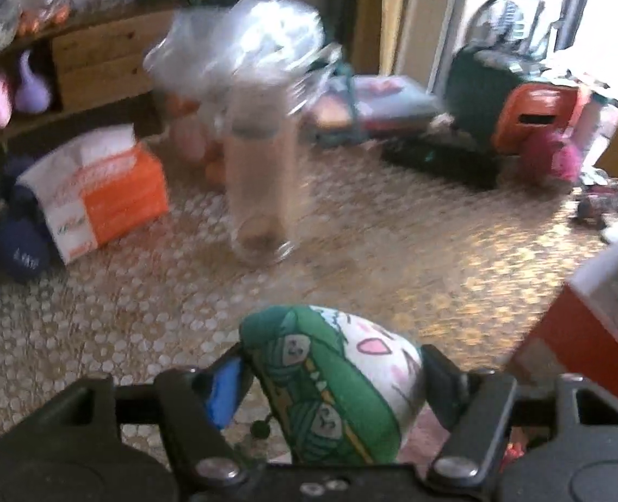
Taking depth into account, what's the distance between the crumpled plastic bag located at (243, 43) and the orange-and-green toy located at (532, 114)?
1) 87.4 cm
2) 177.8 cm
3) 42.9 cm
3
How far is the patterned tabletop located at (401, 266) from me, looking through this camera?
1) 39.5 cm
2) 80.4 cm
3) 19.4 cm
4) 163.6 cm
1
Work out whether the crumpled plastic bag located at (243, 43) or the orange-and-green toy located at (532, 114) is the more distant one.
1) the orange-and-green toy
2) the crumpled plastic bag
1
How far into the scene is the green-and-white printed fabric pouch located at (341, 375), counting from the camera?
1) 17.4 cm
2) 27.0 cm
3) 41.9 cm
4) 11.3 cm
4
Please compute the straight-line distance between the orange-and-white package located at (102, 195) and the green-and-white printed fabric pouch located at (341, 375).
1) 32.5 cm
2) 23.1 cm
1
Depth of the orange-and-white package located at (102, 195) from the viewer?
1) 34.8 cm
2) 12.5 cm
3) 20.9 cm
1
